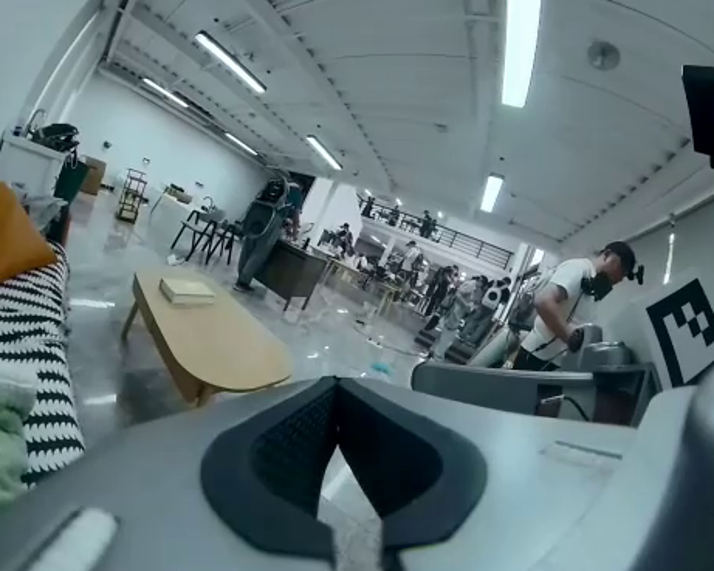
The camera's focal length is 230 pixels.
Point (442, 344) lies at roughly 11.5 feet from the camera.
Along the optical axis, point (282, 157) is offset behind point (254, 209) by 7.2 feet.
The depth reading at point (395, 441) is 0.2 feet.
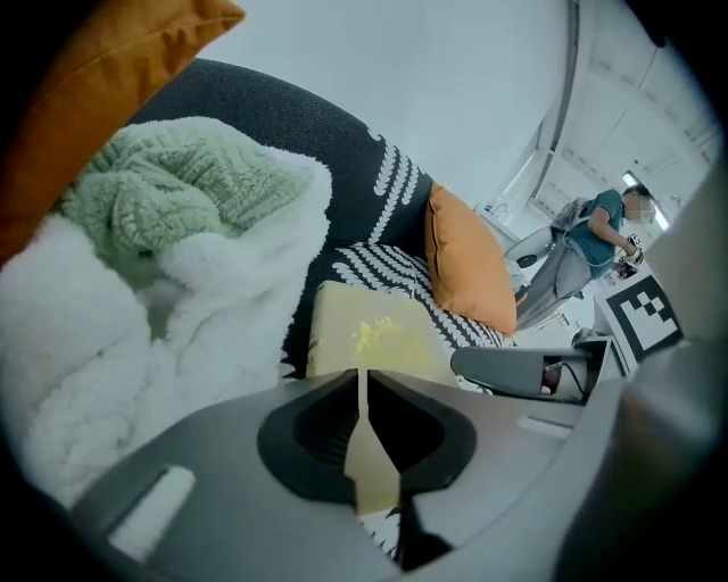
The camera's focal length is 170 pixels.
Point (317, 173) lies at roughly 0.5 feet from the camera.
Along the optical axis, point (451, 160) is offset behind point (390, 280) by 0.7 feet.
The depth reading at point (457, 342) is 1.1 feet.
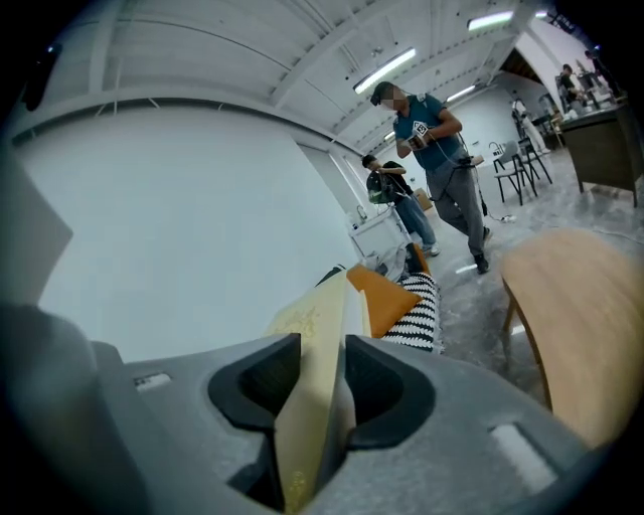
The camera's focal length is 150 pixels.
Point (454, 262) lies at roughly 4.3 feet from the camera.
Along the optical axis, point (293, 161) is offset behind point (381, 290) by 2.6 feet.
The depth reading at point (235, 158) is 3.2 feet.
